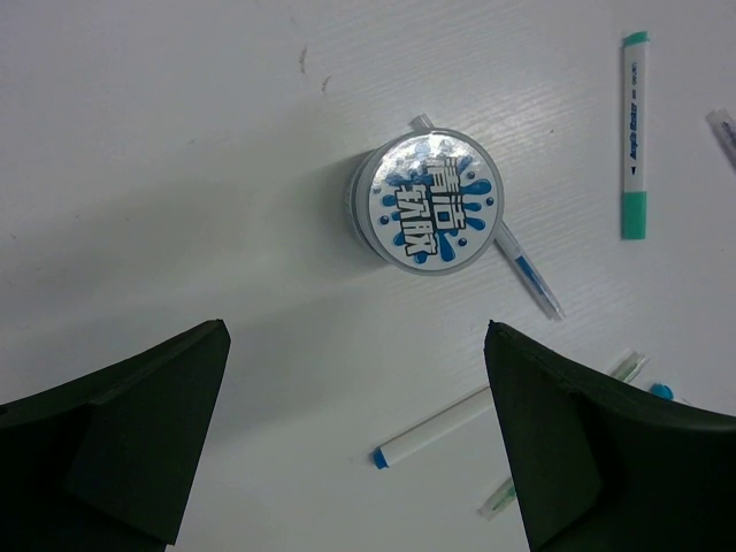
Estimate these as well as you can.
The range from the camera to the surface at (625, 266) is 293 millimetres.
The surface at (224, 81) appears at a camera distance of 236 millimetres.
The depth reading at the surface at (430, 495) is 296 millimetres.
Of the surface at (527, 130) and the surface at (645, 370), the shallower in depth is the surface at (527, 130).
